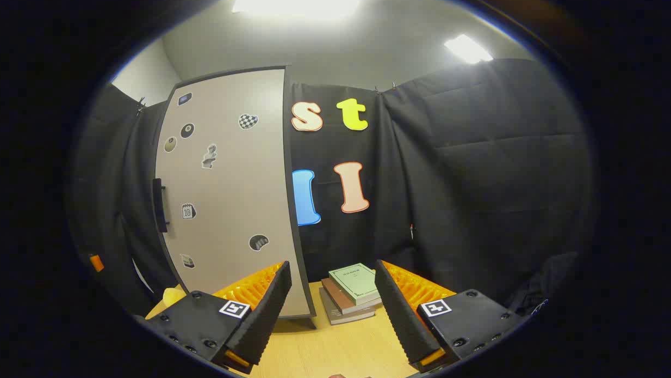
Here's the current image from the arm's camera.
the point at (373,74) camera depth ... 1066mm
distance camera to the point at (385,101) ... 964mm
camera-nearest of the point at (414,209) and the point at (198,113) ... the point at (198,113)
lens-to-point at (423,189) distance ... 781mm
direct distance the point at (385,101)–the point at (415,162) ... 513mm
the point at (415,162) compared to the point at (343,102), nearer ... the point at (415,162)
